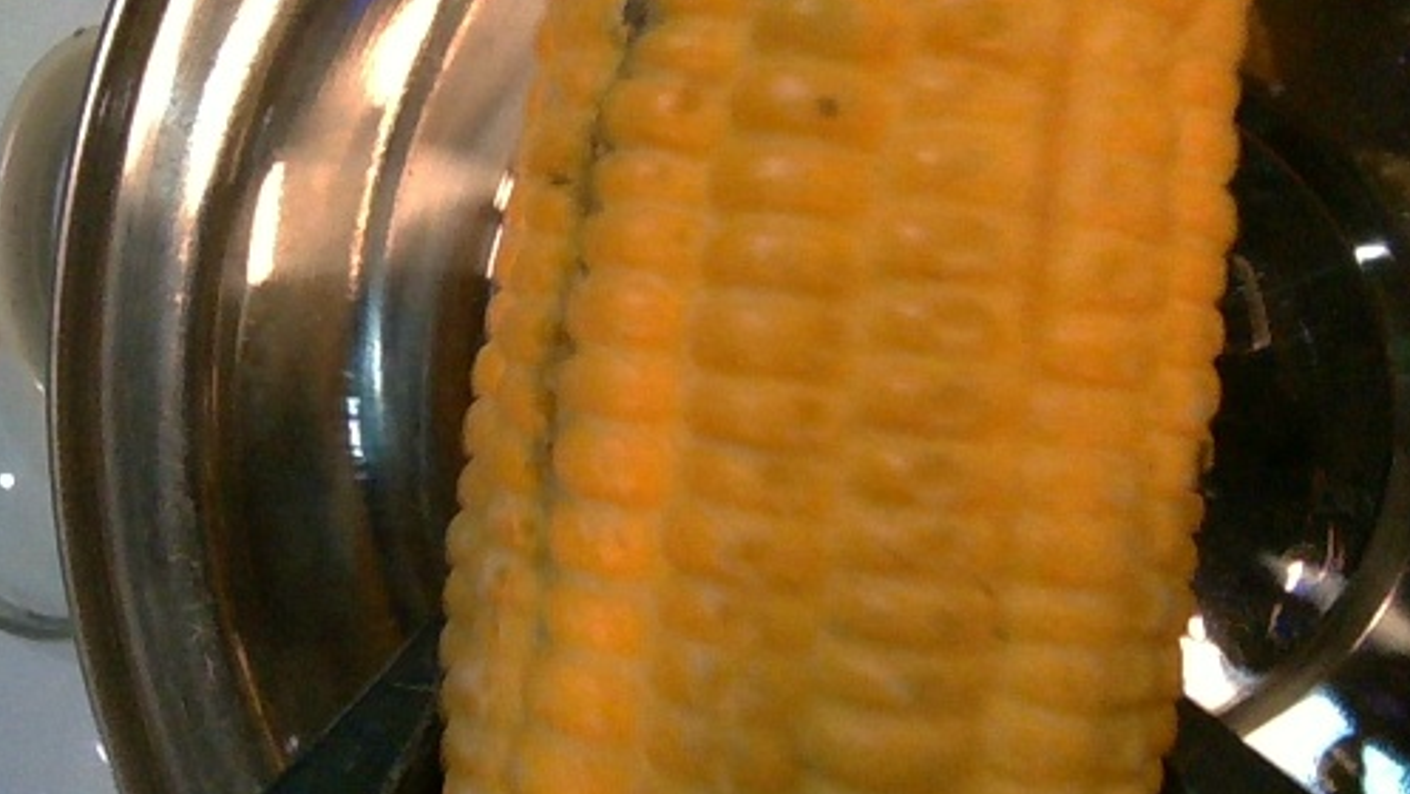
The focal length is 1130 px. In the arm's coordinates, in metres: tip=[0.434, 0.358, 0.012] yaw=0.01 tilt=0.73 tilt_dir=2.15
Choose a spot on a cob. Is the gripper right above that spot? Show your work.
Cob: at (861, 398)
Spot straight below the gripper: (747, 632)
Gap right in the picture ≈ 0.020 m
Gap up in the picture ≈ 0.019 m
Picture right, in the arm's axes = (cos(yaw), sin(yaw)) = (cos(0.01), sin(0.01)) = (1.000, 0.010)
Picture up, in the arm's axes = (-sin(yaw), cos(yaw)) = (-0.010, 1.000)
Move = gap right × picture right + gap up × picture up = 0.020 × (1.000, 0.010) + 0.019 × (-0.010, 1.000) = (0.020, 0.019) m
New position = tip + move = (0.434, 0.358) + (0.020, 0.019) = (0.454, 0.377) m
Distance to move = √(0.020² + 0.019²) = 0.028 m
Lined up (within 0.02 m)? 0.028 ≥ 0.02, so no
